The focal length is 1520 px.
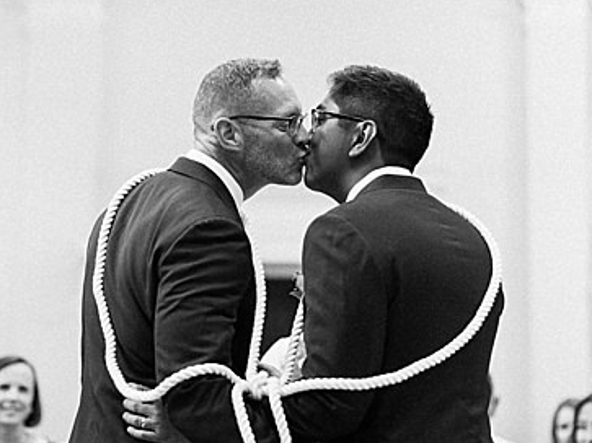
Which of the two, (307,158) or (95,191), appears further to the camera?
(95,191)

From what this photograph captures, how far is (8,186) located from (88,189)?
0.81 m

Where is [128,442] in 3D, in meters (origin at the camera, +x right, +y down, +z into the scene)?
(-0.42, 0.55, 3.82)

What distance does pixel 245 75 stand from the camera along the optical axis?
3.98 metres

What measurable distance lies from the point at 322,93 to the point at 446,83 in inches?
47.2

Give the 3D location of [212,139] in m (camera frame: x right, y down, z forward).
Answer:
(-0.22, -0.22, 3.98)

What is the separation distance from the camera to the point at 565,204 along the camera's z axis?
14.3 meters

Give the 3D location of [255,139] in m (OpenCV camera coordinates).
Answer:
(-0.11, -0.21, 3.94)

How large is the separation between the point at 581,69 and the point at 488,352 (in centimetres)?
1099

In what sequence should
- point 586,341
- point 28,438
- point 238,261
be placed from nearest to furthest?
point 238,261 < point 28,438 < point 586,341

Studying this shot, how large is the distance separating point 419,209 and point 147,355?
30.5 inches

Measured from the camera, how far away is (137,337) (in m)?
3.81

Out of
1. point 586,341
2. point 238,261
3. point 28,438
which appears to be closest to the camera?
point 238,261

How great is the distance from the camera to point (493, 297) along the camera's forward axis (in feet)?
12.2

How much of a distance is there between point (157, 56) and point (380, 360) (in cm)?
1147

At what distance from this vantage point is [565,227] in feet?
46.9

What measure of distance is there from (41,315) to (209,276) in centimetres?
1103

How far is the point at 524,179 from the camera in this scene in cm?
1447

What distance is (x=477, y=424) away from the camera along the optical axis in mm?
3708

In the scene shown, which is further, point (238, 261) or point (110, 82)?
point (110, 82)

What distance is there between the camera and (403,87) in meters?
3.81

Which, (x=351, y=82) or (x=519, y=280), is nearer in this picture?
(x=351, y=82)

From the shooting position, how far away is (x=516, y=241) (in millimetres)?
14490
